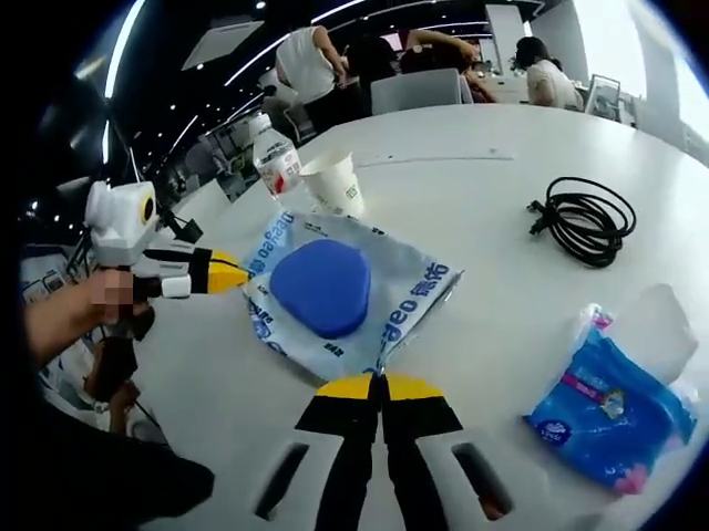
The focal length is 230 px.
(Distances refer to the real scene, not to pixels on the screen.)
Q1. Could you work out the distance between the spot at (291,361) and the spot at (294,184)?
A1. about 0.232 metres

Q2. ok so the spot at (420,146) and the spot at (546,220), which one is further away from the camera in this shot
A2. the spot at (420,146)

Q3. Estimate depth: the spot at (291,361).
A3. about 0.191 metres

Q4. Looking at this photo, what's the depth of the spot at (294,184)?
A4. about 0.298 metres

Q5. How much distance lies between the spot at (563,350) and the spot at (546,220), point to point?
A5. about 0.133 metres

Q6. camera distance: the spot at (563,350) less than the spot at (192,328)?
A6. yes

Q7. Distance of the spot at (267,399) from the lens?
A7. about 0.168 metres

